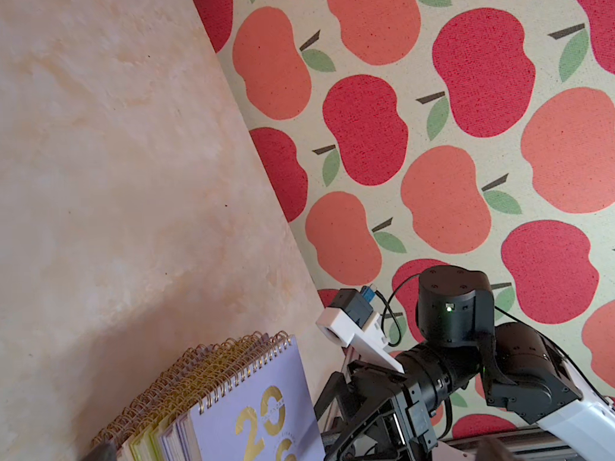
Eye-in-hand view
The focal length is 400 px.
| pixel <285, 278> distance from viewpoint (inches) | 25.8 |
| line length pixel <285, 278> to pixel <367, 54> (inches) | 15.2 |
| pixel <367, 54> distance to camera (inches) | 27.3 |
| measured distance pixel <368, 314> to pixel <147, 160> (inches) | 11.3 |
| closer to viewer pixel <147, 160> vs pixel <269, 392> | pixel <269, 392> |
